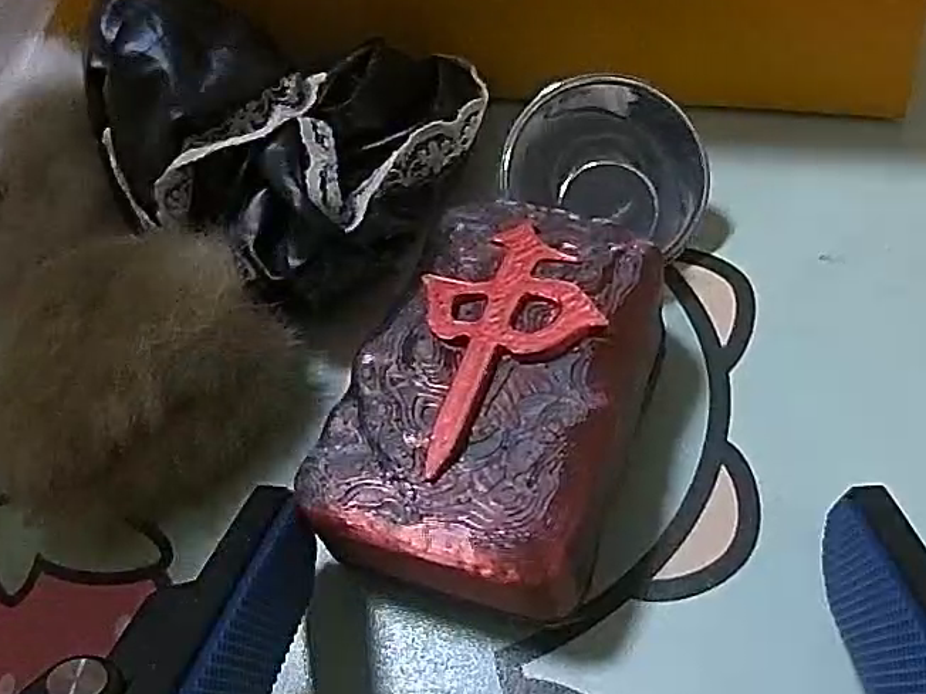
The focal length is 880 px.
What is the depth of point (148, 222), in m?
0.146
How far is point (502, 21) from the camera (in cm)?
16.3
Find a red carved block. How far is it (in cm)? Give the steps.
Pixel: (492, 406)
Edge pixels: (358, 353), (629, 442)
Span in pixels = √((629 - 358)² + (442 - 353)²) = 285 px
Real span ≈ 4.0 cm
Depth = focal length · real span / span in pixels = 880 · 4.0 / 285 = 12.4 cm
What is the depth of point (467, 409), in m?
0.114
